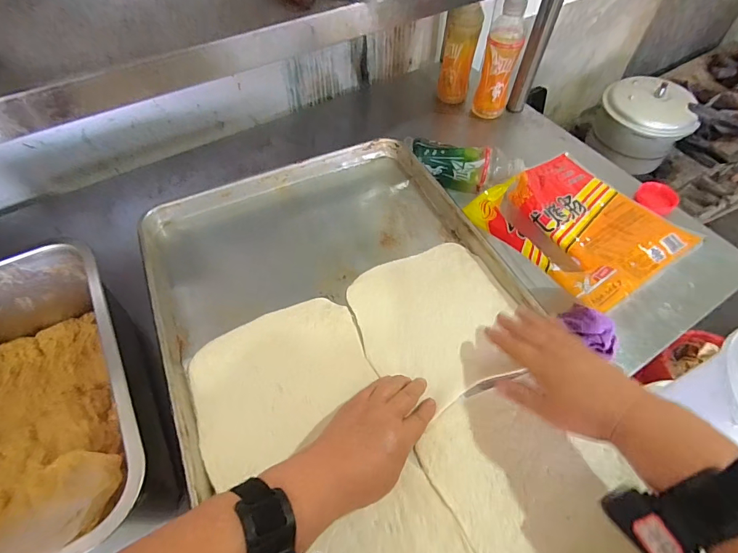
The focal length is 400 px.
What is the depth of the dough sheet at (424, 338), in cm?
47.5
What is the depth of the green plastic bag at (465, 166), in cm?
72.3
